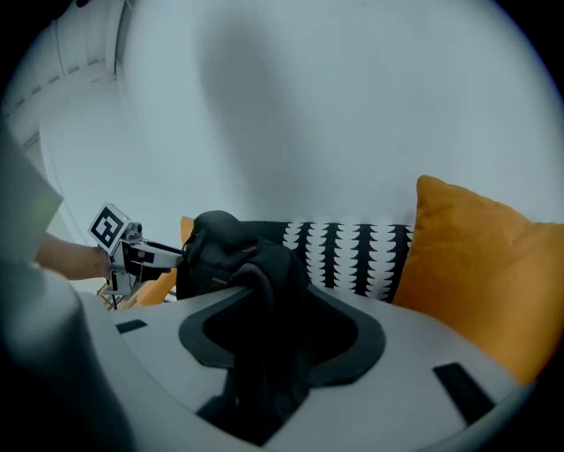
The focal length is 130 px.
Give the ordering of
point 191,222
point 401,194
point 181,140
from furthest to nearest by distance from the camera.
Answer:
point 191,222
point 181,140
point 401,194

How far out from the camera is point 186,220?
0.571m

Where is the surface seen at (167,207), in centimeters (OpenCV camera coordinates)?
(-74.6, -9.6, 70.0)

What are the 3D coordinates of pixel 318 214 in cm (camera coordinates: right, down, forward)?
(7.5, -1.9, 27.8)

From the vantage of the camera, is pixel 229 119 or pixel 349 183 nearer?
pixel 349 183

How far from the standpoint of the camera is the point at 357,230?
235 mm

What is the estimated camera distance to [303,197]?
27.5 centimetres

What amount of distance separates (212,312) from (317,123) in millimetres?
254

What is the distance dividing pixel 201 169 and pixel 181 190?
248 millimetres

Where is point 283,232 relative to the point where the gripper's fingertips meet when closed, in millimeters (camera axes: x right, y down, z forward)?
(7, -29, 215)

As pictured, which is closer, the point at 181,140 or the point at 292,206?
the point at 292,206

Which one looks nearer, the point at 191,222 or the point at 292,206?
the point at 292,206

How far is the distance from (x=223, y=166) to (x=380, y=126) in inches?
14.37

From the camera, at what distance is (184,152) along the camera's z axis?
15.66 inches

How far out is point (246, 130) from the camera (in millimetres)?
245

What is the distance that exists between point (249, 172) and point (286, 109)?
166mm

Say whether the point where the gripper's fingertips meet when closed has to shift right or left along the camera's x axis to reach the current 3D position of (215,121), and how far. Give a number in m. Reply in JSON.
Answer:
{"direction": "left", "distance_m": 0.164}

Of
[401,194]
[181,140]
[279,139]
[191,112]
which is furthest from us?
[181,140]

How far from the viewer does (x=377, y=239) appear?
20.6 centimetres

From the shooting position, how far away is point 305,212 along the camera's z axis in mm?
291

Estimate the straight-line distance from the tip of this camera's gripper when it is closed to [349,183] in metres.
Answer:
0.199

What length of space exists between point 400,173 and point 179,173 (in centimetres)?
71.7

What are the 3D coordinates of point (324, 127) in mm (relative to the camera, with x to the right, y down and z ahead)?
(64, -148, 176)

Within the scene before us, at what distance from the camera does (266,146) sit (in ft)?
0.815

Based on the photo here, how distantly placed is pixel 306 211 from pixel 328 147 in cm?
13.8

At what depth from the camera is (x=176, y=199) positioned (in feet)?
1.944
